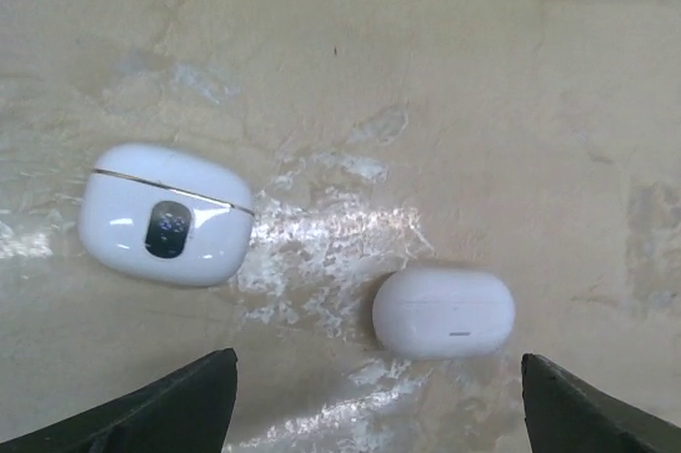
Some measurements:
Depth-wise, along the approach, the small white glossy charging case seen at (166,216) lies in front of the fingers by 4.2 cm.
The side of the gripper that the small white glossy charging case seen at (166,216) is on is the left.
